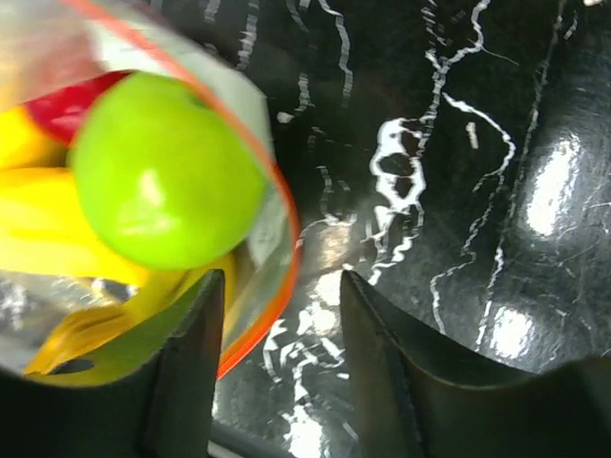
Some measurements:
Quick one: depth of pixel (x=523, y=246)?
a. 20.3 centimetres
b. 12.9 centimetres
a. 20.3 centimetres
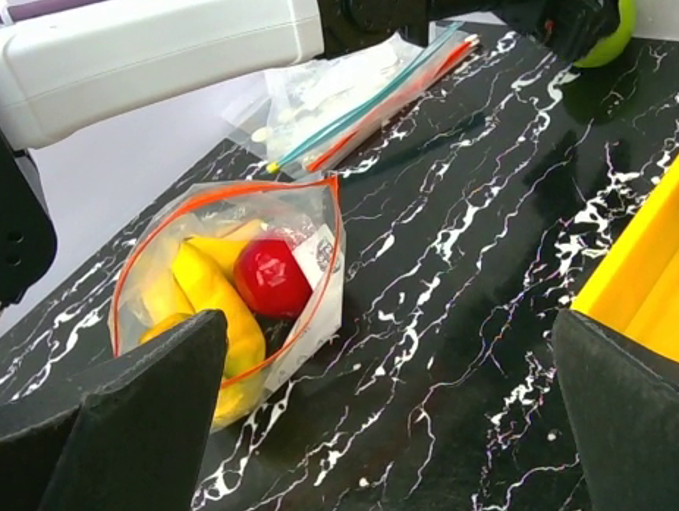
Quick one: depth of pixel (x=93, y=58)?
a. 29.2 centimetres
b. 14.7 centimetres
a. 29.2 centimetres
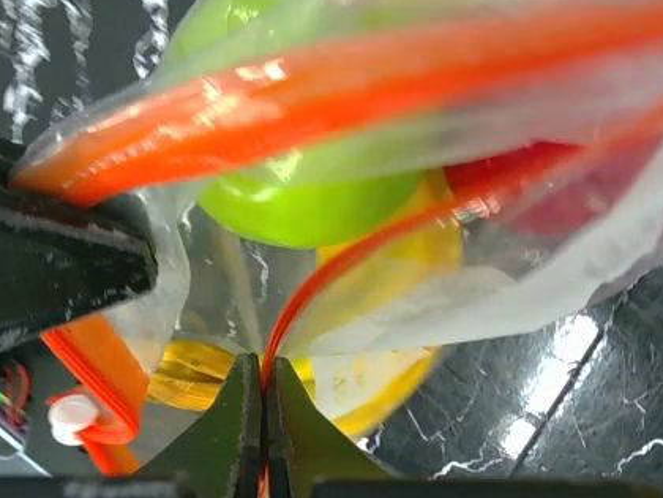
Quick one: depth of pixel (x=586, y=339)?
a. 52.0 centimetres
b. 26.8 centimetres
b. 26.8 centimetres
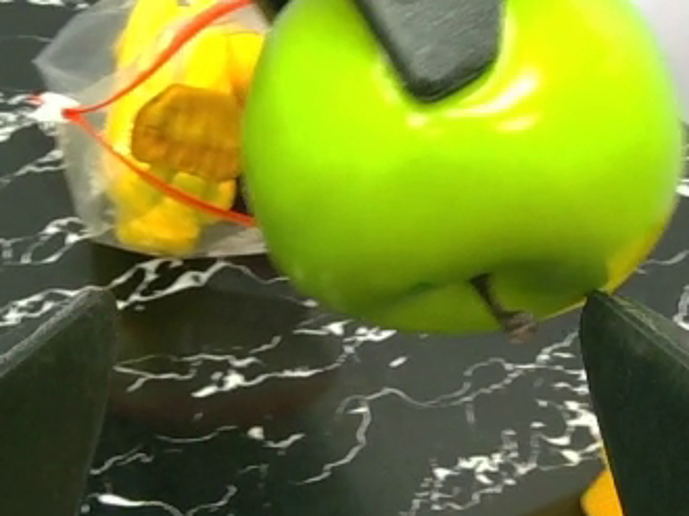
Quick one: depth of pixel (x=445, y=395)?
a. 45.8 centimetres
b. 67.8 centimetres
a. 45.8 centimetres
